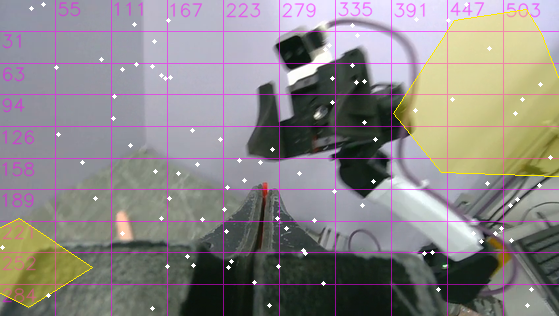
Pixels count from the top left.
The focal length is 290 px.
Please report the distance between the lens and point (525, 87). Close to 61 centimeters.
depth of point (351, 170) Close to 42 centimeters.
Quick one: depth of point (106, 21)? Estimated at 70 centimeters.
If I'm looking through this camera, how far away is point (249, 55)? Maybe 74 centimeters.
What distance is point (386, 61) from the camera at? I'd estimate 67 centimeters.
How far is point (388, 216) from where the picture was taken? It's 82 centimeters away.
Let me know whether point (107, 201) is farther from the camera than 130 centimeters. No
